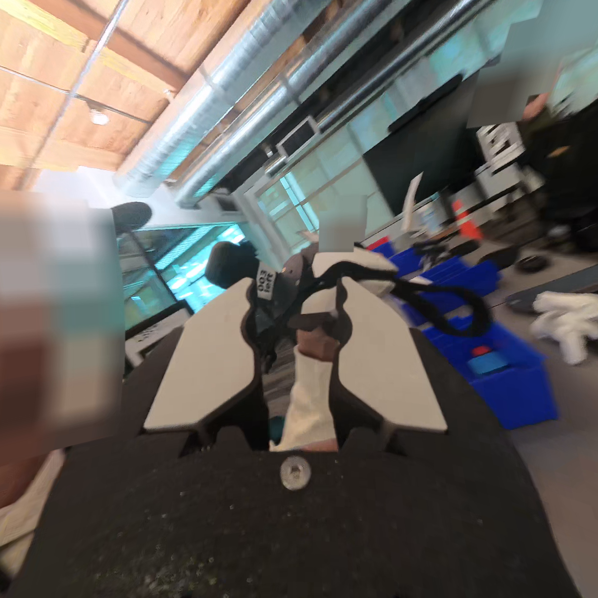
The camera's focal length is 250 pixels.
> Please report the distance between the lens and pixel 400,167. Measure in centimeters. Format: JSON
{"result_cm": 337}
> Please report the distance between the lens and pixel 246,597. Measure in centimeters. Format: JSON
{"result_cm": 4}
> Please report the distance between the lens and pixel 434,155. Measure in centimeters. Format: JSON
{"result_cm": 320}
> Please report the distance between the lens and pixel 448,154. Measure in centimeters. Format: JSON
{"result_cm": 316}
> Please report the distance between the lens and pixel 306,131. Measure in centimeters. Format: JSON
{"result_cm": 408}
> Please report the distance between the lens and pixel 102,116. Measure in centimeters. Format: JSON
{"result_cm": 240}
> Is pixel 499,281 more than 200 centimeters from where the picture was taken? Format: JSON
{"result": false}
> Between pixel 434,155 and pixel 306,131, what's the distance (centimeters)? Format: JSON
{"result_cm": 205}
